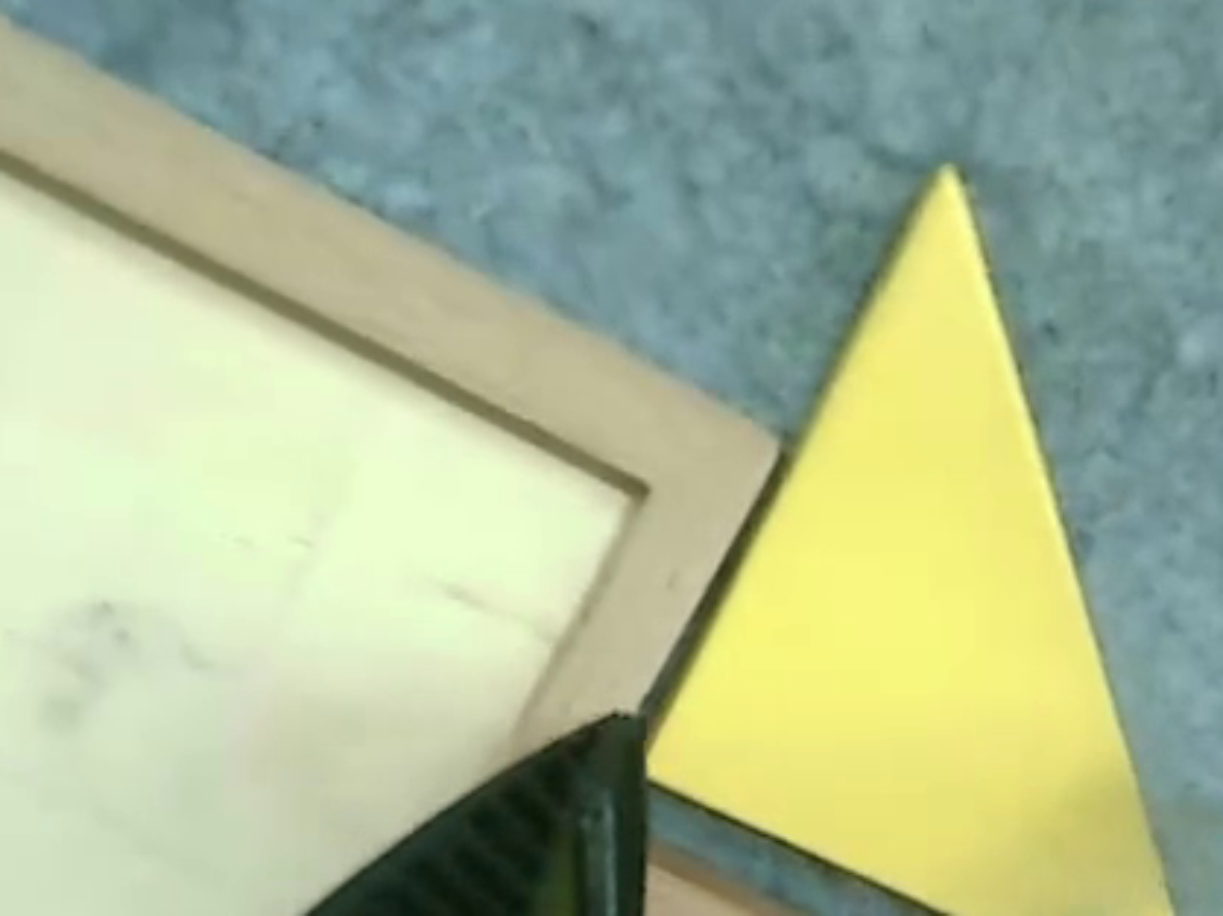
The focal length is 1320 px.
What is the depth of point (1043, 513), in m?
0.132
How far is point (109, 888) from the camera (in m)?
0.143
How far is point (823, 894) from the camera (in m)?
0.149
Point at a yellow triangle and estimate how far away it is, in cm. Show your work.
Location: (899, 709)
Endpoints: (671, 710), (1078, 591)
Span in the image = √((1078 - 671)² + (710 - 591)²) = 424 px
True span ≈ 4.3 cm
Distance from the camera = focal length · true span / span in the image = 1320 · 4.3 / 424 = 13.4 cm
